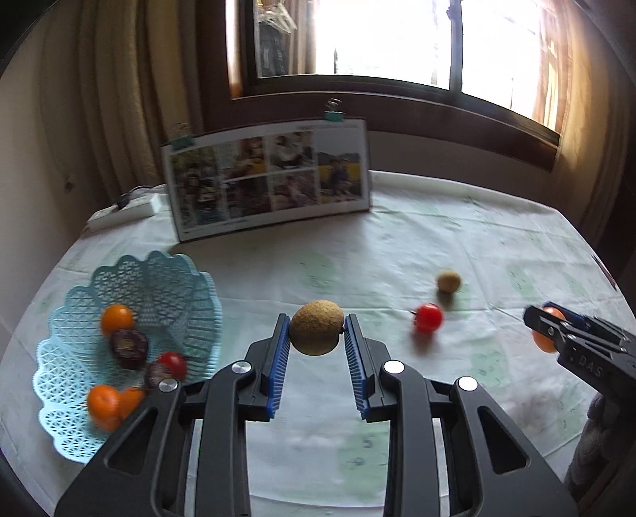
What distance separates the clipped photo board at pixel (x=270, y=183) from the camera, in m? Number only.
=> 0.318
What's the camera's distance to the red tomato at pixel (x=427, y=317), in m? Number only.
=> 0.194
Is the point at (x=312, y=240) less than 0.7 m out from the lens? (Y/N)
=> Y
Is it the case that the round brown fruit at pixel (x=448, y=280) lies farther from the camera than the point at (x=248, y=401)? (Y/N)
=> Y
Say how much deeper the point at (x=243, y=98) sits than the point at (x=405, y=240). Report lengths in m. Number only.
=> 0.290
